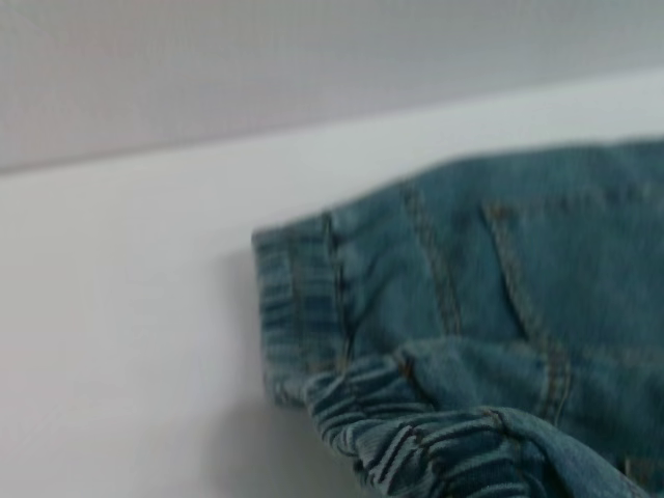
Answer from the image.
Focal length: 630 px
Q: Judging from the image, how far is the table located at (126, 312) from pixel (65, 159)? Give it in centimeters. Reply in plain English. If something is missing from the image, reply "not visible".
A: Best guess: 12.8 centimeters.
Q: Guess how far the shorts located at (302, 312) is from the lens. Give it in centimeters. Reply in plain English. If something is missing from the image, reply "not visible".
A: 35.2 centimeters.
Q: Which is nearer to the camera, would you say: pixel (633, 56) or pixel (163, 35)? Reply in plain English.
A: Pixel (163, 35).
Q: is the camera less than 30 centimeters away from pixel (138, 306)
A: no
